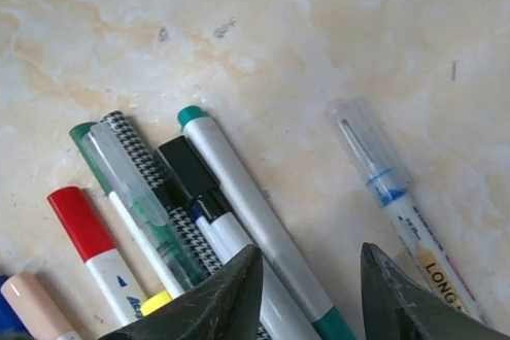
The physical length of the red cap at (76,218) comes to roughly 3.1 cm.
